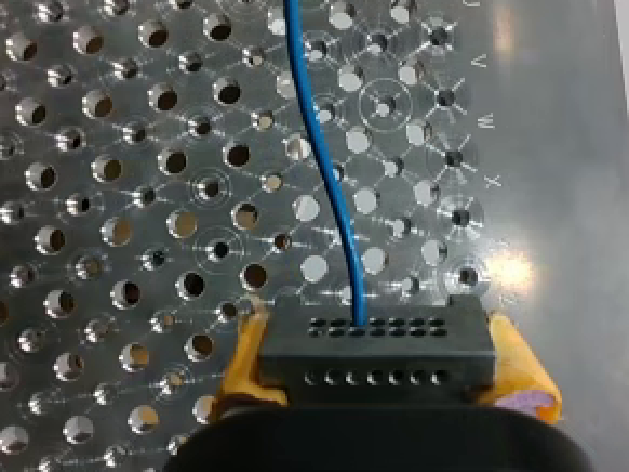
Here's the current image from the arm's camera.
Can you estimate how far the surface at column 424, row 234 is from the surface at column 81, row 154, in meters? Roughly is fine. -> Somewhere around 0.11 m.
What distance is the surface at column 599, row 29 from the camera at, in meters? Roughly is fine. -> Its depth is about 0.21 m.
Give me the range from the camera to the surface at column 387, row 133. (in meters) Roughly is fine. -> Looks like 0.21 m.
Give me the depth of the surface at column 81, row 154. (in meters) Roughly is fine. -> 0.21 m.
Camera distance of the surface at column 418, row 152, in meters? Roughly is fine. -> Somewhere near 0.21 m.
